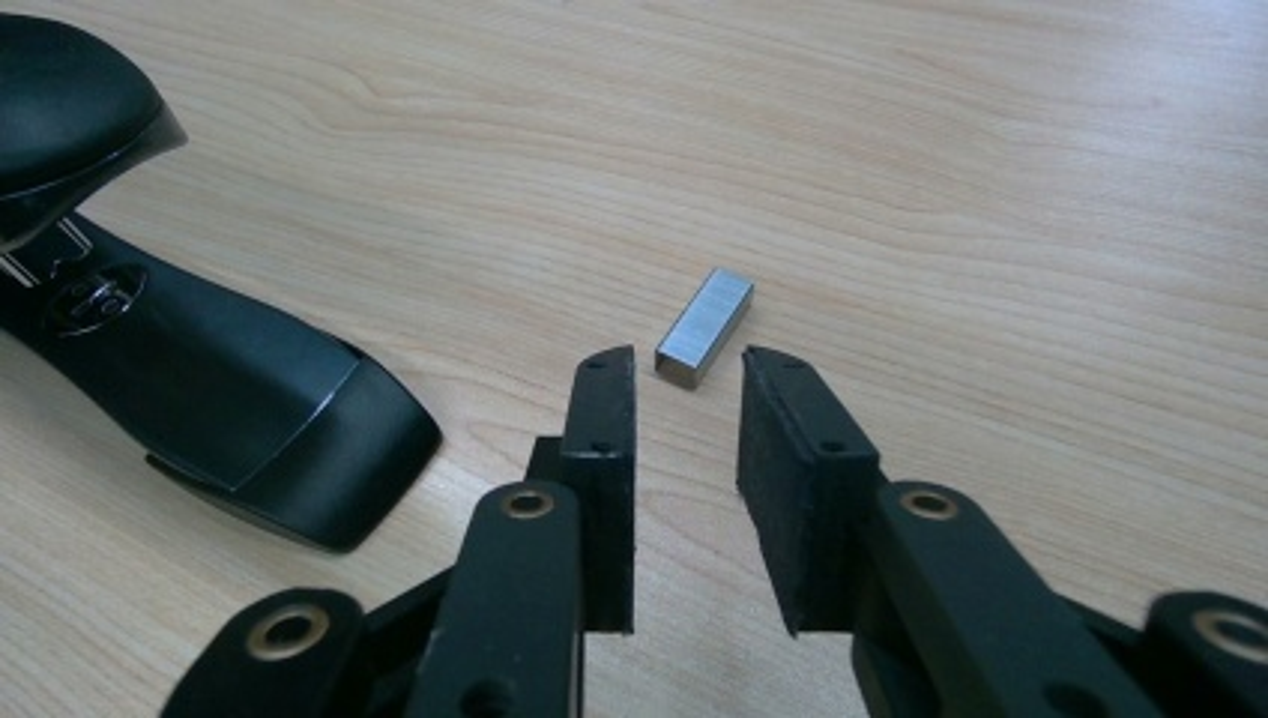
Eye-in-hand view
> Is it true that the glossy black stapler is anywhere but the right half of the image?
Yes.
> Which way, left or right in the camera view, would the glossy black stapler need to slide to close the horizontal gap with the small grey staple block at (707, 321)?
Right.
